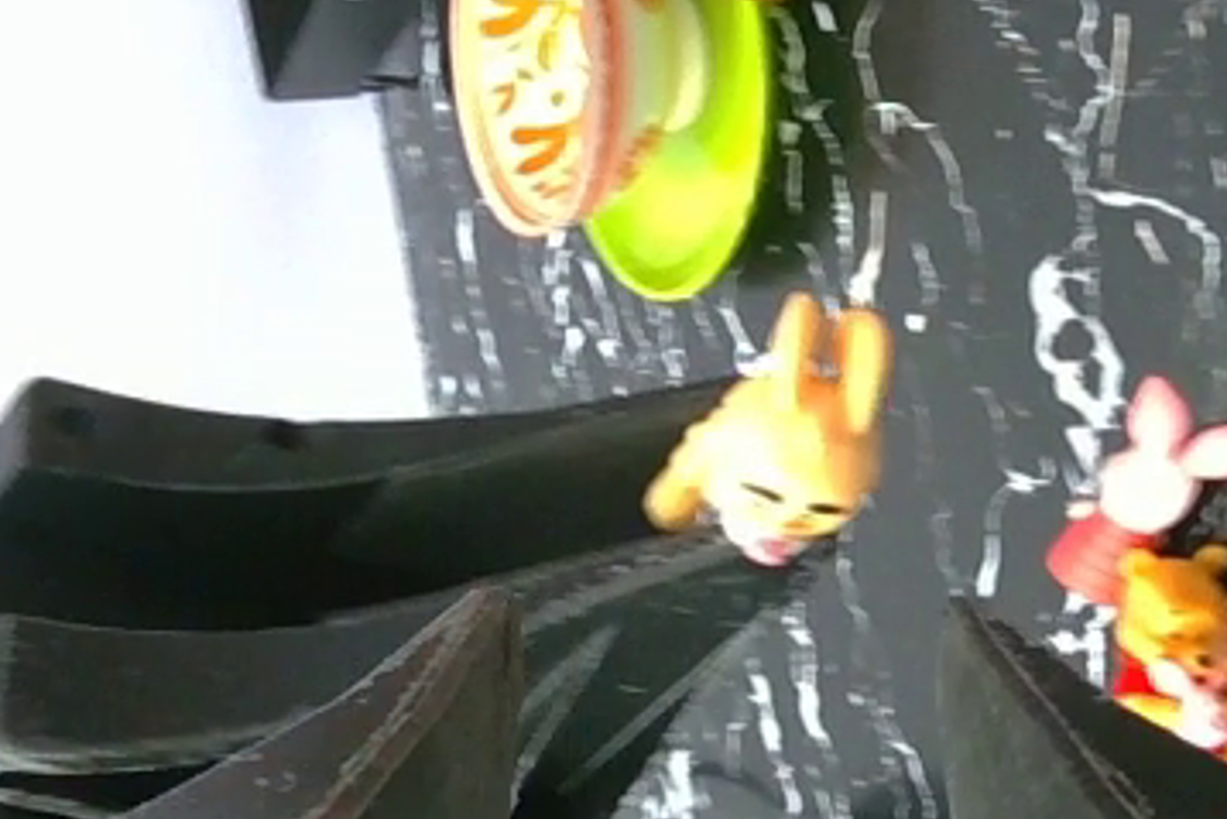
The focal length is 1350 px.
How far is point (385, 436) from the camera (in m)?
0.22
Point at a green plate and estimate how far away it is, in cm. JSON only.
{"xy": [666, 234], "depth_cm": 48.2}
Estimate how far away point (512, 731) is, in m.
0.15
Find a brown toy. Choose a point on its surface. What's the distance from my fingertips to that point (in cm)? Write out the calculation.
Where the fingertips would meet: at (727, 628), depth ≈ 14.9 cm
Brown toy: at (786, 457), depth ≈ 18.1 cm
Forward = object depth − fingertip depth = 18.1 − 14.9 = 3.2 cm
Right of the fingertips ≈ 0.8 cm
Down from the fingertips ≈ -1.9 cm
Total distance = √(forward² + right² + down²) = √(3.2² + 0.8² + (-1.9)²) = 3.8 cm
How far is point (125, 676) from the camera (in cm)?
17.5
